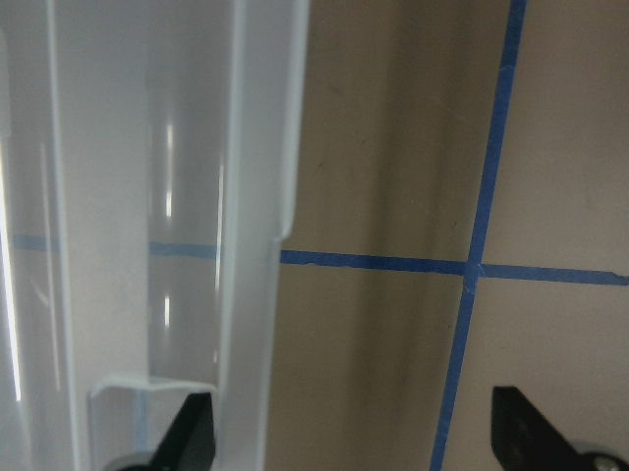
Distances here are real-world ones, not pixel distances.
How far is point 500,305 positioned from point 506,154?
109 mm

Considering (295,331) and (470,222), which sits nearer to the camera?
(470,222)

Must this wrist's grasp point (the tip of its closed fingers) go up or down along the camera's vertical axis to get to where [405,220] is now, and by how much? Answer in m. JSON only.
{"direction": "up", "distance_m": 0.069}

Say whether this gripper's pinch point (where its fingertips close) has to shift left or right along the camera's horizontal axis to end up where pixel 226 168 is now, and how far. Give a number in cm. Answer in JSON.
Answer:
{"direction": "left", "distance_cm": 7.1}

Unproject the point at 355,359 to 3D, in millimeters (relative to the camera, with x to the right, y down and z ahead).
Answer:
(30, 92, 341)

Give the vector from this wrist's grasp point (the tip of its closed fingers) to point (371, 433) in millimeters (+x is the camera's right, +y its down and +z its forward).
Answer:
(32, 97, 199)

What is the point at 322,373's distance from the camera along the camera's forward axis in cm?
34.4

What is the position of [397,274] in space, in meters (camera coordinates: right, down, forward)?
(0.058, 0.026, 0.323)

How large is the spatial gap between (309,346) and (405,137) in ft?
0.54

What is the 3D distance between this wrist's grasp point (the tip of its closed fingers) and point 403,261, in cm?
17.2

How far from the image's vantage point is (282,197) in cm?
30.6

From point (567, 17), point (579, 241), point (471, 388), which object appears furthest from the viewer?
point (471, 388)

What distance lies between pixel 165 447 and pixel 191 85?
229mm

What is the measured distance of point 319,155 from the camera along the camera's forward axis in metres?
0.30

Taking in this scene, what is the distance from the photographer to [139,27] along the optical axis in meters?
0.27

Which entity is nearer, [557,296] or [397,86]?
[397,86]

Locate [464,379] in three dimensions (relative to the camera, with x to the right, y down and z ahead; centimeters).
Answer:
(11.3, 10.9, 34.8)

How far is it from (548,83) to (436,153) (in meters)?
0.08

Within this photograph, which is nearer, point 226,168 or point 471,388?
point 226,168

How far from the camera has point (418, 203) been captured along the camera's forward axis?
1.014 ft

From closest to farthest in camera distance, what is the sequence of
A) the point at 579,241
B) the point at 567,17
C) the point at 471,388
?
the point at 567,17, the point at 579,241, the point at 471,388

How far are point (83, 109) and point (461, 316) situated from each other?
0.29m

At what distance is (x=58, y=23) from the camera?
0.892ft

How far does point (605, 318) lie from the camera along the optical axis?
33.6 cm

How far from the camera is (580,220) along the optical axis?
12.38 inches

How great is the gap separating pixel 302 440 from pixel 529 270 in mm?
216

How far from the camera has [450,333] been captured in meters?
0.34
